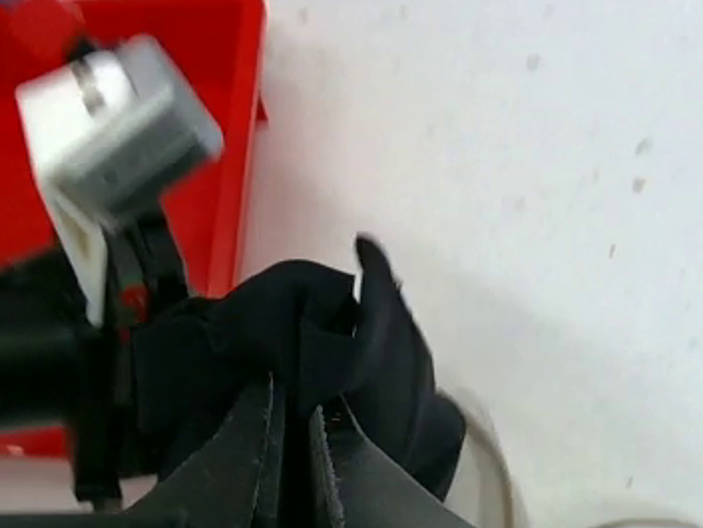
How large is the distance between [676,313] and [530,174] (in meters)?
0.116

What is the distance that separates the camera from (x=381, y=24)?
21.52 inches

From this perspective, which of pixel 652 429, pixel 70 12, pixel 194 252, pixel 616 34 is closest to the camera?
pixel 70 12

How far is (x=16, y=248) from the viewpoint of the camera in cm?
49.5

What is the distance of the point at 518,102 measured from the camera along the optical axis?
0.508 meters

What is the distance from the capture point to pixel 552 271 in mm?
457

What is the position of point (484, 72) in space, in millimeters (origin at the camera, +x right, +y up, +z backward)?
(87, 125, -521)

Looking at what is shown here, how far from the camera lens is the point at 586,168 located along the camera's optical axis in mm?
483

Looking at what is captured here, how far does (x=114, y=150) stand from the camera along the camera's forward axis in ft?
0.663

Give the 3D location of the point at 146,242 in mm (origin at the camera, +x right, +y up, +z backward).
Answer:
(-64, 7, -240)

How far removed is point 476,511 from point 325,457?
327mm

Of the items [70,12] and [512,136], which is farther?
[512,136]

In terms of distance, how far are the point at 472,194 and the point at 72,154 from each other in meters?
0.320

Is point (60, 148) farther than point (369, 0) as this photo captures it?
No

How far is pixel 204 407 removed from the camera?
0.143 meters

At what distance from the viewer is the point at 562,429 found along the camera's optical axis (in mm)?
419

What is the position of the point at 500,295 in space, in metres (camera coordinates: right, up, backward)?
(0.084, -0.018, -0.454)

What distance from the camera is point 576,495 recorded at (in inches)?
15.89

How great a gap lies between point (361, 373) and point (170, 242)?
0.131 meters

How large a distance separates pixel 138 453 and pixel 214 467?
0.613 ft

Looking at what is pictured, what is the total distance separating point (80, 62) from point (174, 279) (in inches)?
2.76

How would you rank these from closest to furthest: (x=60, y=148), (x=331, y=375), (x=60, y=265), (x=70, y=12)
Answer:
1. (x=331, y=375)
2. (x=60, y=148)
3. (x=70, y=12)
4. (x=60, y=265)

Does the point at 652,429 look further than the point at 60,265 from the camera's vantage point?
Yes
